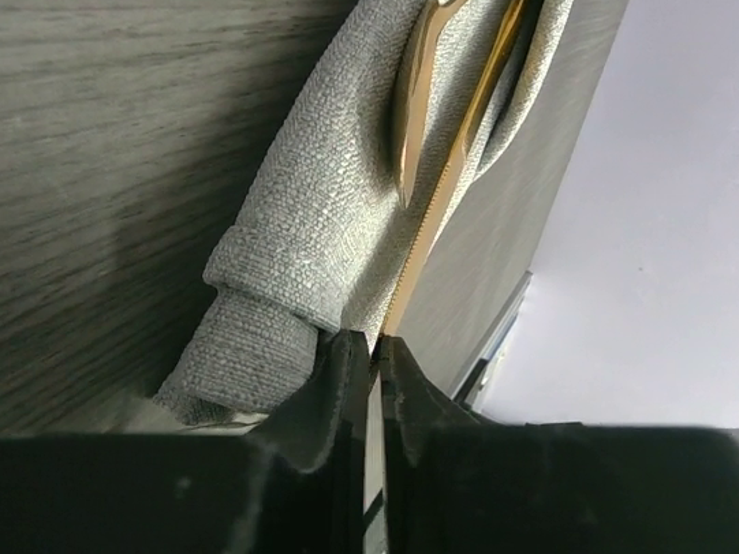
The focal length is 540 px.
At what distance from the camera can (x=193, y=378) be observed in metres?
0.109

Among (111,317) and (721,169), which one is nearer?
(111,317)

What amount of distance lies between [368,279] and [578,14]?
288 mm

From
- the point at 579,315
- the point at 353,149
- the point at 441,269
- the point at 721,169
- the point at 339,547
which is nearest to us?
the point at 339,547

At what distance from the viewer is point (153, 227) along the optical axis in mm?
91

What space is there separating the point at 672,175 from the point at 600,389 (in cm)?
33.7

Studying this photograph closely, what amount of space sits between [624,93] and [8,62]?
660mm

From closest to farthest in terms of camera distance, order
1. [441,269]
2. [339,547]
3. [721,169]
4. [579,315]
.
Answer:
[339,547]
[441,269]
[721,169]
[579,315]

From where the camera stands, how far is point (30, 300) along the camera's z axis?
76mm

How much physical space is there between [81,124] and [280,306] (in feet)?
0.173

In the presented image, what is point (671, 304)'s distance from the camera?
684 mm

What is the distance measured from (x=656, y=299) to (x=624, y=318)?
0.051 m

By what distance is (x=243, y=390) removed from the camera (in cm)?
11.1

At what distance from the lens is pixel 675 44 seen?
0.559 meters

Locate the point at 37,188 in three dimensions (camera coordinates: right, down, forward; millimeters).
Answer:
(-43, -12, 71)

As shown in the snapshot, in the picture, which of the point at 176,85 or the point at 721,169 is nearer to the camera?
the point at 176,85

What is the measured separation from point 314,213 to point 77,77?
53mm

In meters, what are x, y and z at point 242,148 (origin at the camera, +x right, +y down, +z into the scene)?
(-0.024, -0.025, 0.104)

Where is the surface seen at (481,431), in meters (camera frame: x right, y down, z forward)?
(0.007, 0.010, 0.034)

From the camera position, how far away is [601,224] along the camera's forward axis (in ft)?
2.229

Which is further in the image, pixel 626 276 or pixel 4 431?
pixel 626 276

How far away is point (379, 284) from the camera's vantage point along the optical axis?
0.146 meters

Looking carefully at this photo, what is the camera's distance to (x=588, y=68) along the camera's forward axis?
0.456 meters
